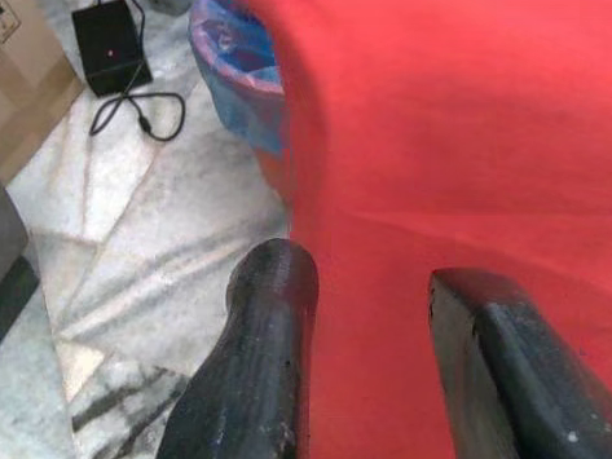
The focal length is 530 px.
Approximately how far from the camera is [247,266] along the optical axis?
9.1cm

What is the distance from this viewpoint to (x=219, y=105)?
0.551 metres

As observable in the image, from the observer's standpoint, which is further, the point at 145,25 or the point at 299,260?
the point at 145,25

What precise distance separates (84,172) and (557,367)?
82.8cm

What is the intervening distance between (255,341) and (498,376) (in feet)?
0.099

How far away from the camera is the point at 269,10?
0.201 m

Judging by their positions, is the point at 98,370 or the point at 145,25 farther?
the point at 145,25

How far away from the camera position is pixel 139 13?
38.84 inches

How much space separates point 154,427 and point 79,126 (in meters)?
0.502

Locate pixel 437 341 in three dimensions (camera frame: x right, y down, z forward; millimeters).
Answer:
(24, 20, 93)

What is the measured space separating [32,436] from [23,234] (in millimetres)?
231

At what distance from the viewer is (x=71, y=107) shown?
87.8 cm

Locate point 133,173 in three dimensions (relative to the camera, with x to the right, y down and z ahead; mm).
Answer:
(-253, -81, 793)

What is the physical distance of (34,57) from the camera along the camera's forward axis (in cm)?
79.4

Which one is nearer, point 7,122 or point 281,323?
point 281,323

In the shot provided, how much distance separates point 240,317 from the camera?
72 mm

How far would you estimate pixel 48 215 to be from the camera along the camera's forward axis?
2.511 ft
